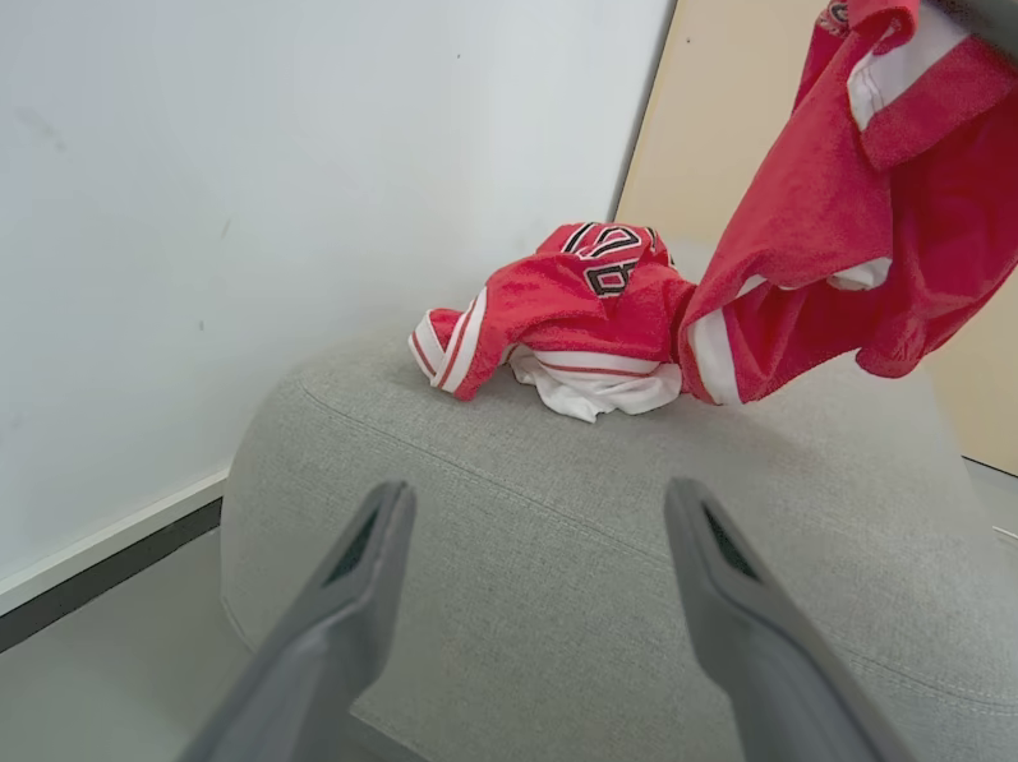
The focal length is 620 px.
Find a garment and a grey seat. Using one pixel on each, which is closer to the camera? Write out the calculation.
Garment: at (906, 184), depth ≈ 31.1 cm
Grey seat: at (542, 705), depth ≈ 37.2 cm
Depths: 31.1 < 37.2
Closer: garment
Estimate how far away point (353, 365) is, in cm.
43.8
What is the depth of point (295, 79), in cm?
58.5
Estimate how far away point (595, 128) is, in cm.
132.3
